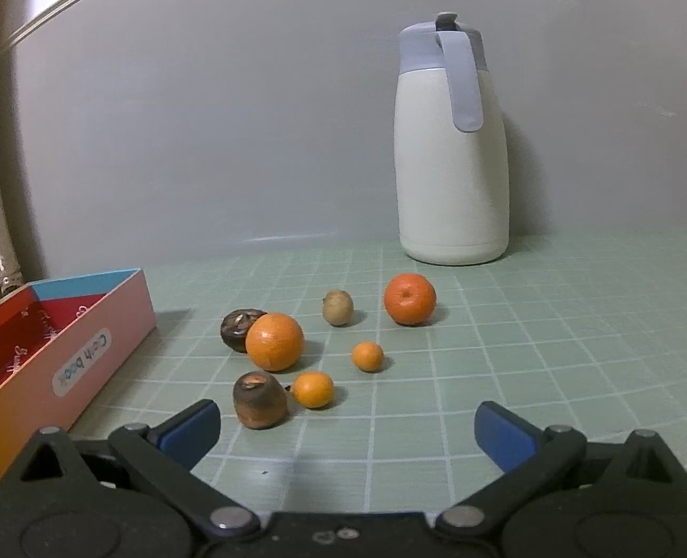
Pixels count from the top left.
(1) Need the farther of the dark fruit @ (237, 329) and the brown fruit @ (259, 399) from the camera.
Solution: dark fruit
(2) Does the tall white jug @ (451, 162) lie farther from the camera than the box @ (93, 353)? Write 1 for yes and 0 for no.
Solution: 1
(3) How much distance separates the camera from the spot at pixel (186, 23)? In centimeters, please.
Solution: 45.6
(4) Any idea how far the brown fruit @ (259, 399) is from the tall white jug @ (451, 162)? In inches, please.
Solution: 11.0
